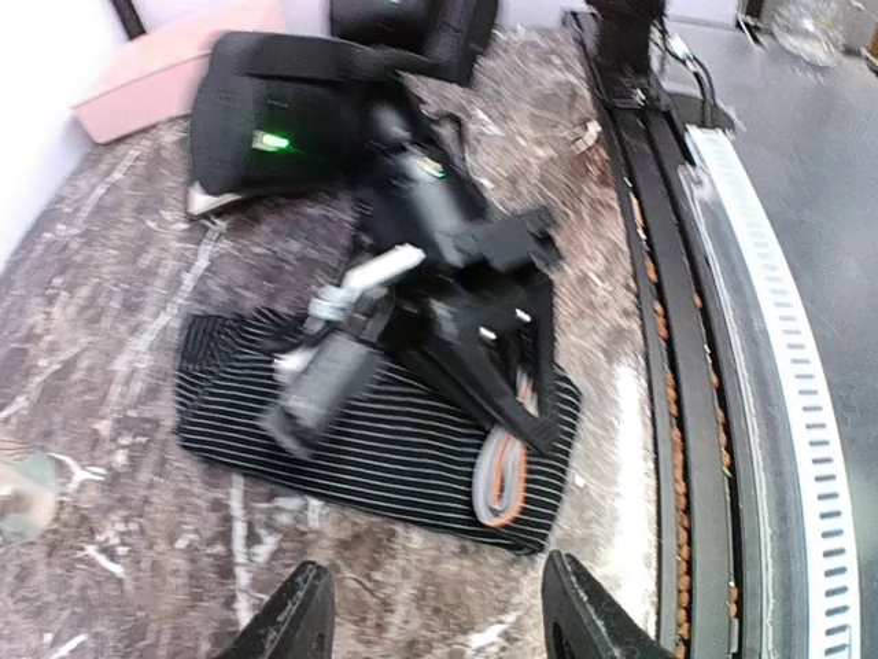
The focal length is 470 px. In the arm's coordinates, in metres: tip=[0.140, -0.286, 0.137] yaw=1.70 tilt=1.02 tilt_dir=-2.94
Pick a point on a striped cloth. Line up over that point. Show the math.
Striped cloth: pixel (398, 456)
Where the gripper would land: (467, 599)
Error right in the image ≈ -0.032 m
Error up in the image ≈ 0.071 m
Image right, in the arm's axes = (cos(yaw), sin(yaw)) = (cos(1.70), sin(1.70)) = (-0.129, 0.992)
Image up, in the arm's axes = (-sin(yaw), cos(yaw)) = (-0.992, -0.129)
Move = error right · image right + error up · image up = -0.032 · (-0.129, 0.992) + 0.071 · (-0.992, -0.129) = (-0.066, -0.041) m
New position = tip + move = (0.140, -0.286) + (-0.066, -0.041) = (0.074, -0.327) m
Length of the move = √((-0.066)² + (-0.041)²) = 0.078 m
Lined up to begin with (within 0.02 m)? 0.078 ≥ 0.02, so no
